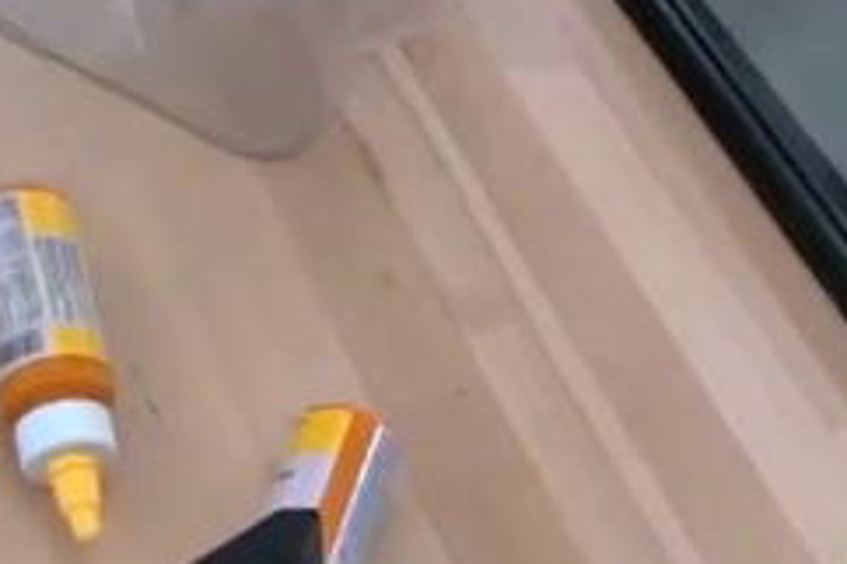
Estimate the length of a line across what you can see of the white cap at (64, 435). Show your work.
True span ~ 2.7 cm
Opposite edges: (19, 451), (112, 420)
Span in the image = sqrt((112 - 19)**2 + (451 - 420)**2) = 98 px
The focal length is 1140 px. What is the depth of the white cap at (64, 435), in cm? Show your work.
Distance from the camera = focal length * true span / span in the image = 1140 * 2.7 / 98 = 31.4 cm
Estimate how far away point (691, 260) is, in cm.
51.2
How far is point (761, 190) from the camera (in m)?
0.55
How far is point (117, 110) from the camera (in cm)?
44.2
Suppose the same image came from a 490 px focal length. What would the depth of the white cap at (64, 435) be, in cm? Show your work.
Distance from the camera = focal length * true span / span in the image = 490 * 2.7 / 98 = 13.5 cm
